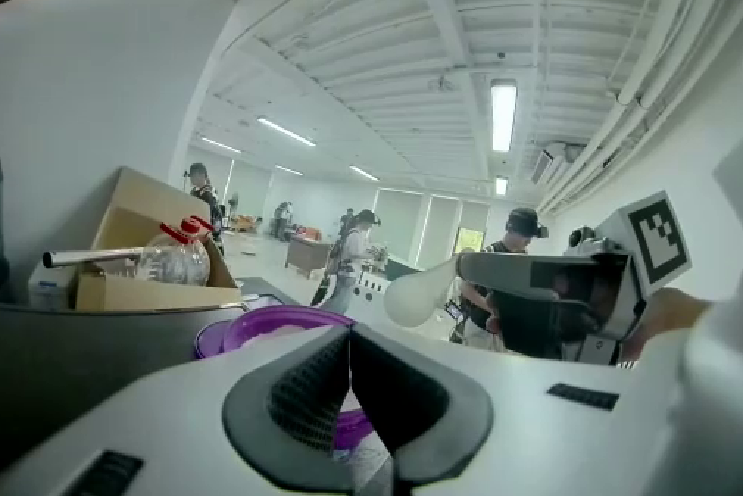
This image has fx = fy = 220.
object length the spoon (centimetres) ... 6.2
the tub at [264, 326] → the spoon at [418, 293] length (centimetres) ... 17.2
